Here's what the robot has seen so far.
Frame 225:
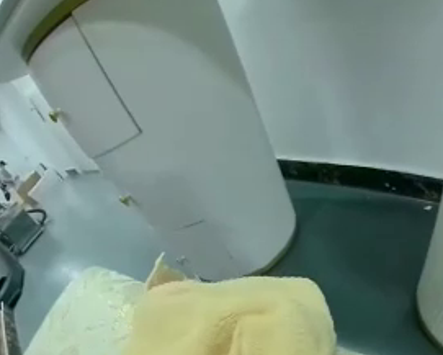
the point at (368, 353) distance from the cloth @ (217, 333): 496 mm.
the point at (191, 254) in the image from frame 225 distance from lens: 628 mm.
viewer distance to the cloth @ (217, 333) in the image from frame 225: 97 mm.
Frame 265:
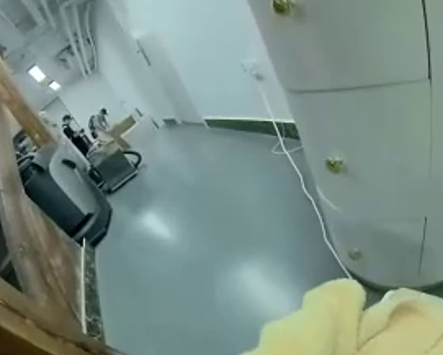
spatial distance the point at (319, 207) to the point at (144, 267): 835 mm.
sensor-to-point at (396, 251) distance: 365 mm.
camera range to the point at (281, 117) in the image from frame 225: 864 mm.
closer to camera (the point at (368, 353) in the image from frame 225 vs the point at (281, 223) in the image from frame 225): The point at (368, 353) in the image from frame 225.
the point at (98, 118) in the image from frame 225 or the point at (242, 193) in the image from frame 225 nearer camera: The point at (98, 118) in the image from frame 225.
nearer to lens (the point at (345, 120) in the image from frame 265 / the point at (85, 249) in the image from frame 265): The point at (345, 120) in the image from frame 265.
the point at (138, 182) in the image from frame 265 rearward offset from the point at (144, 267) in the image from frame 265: 1139 mm.
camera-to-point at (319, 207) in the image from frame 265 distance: 844 mm.
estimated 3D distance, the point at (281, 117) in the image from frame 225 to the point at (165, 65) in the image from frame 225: 523 mm.
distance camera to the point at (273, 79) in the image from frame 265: 1324 mm.
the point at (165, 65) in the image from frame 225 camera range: 430 mm.
